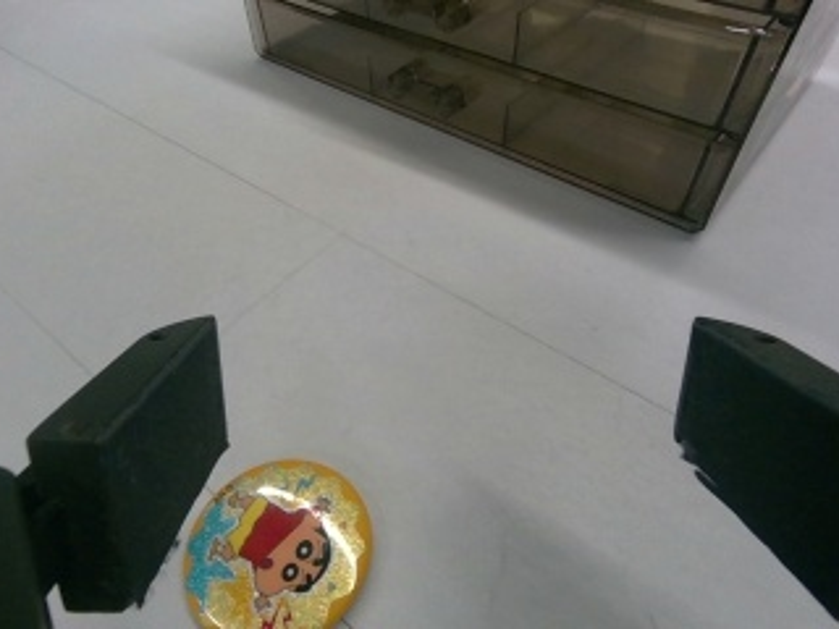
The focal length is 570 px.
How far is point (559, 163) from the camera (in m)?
0.214
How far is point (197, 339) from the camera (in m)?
0.085
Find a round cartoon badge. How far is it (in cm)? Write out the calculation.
Position in the image: (276, 562)
Edges: (187, 545), (368, 545)
Size in pixels = 368 − 187 = 181 px
Physical size ≈ 4.2 cm
Depth = focal length × physical size / size in pixels = 570 × 4.2 / 181 = 13.2 cm
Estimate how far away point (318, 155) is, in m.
0.240
